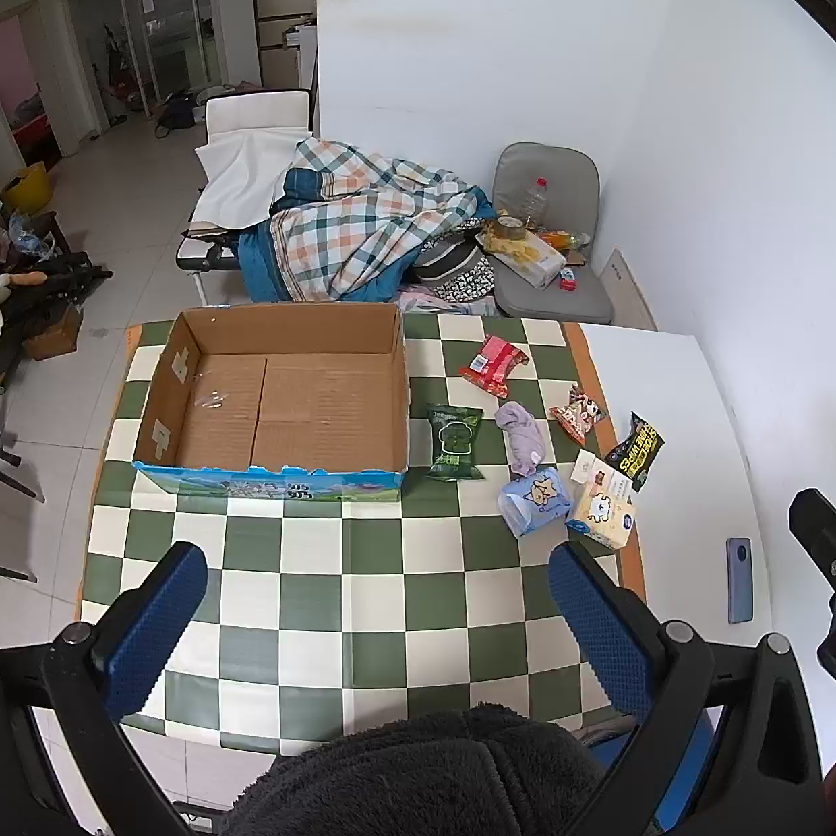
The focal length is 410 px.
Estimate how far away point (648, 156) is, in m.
0.815
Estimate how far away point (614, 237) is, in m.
1.093
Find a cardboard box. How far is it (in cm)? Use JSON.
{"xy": [56, 339], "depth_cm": 143.7}
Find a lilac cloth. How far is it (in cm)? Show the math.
Position in the image: (525, 439)
Edges: (510, 401), (533, 473)
Apparent size = √((533 - 510)² + (473 - 401)²) = 76 px
Actual size ≈ 10.5 cm
Distance = focal length × actual size / apparent size = 410 × 10.5 / 76 = 56.6 cm
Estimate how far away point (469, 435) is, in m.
0.543
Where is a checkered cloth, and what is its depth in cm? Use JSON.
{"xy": [379, 208], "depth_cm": 106.2}
